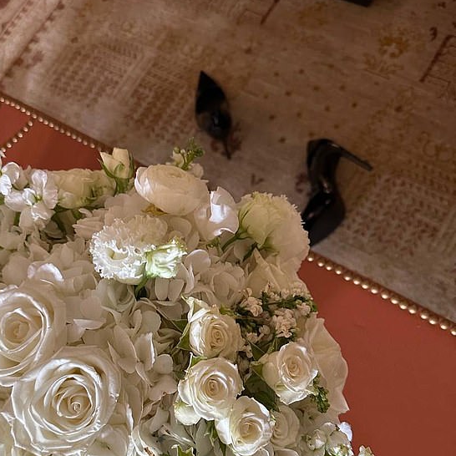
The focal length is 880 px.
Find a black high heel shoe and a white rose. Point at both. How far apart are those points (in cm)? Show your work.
Black high heel shoe: pixel (325, 188), depth: about 147.9 cm
White rose: pixel (65, 402), depth: about 73.1 cm
Offset across the image: about 41.8 cm
Depth offset = 147.9 - 73.1 = 74.8 cm
Distance = sqrt(offset across the image^2 + depth offset^2) = sqrt(41.8^2 + 74.8^2) = 85.7 cm
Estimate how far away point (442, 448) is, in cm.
106.7
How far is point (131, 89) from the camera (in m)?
1.74
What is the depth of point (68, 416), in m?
0.73
